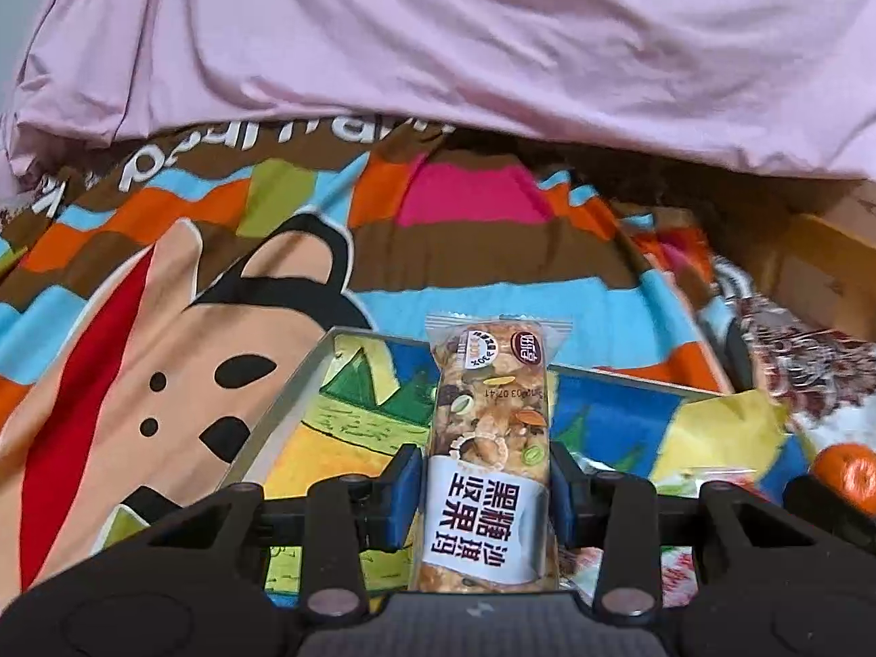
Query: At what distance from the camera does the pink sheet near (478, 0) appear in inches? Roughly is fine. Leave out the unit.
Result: 19
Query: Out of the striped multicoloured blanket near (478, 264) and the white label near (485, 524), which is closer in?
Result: white label
